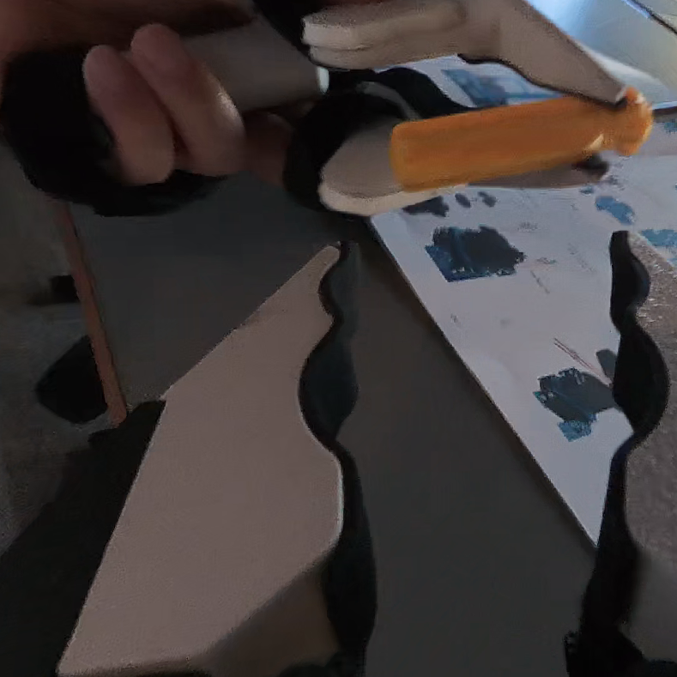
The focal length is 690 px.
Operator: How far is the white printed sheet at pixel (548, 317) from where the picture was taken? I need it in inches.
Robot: 10.5 inches
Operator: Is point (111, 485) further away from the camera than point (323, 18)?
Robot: no
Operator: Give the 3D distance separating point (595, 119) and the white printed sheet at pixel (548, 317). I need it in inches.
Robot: 4.5 inches
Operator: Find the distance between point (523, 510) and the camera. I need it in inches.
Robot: 7.9 inches
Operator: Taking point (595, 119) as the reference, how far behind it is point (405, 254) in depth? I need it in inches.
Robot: 4.4 inches
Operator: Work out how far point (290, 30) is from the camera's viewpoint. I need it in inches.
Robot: 7.6 inches
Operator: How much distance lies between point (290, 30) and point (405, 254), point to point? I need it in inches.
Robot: 4.2 inches
